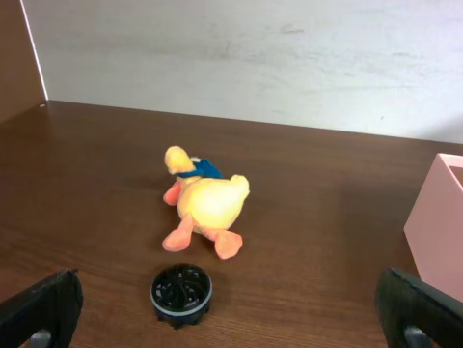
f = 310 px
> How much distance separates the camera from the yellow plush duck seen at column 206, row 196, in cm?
The camera is 32 cm from the yellow plush duck seen at column 206, row 196.
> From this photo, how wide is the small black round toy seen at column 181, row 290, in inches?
Approximately 2 in.
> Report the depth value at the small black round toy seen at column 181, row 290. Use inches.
Roughly 10 in.
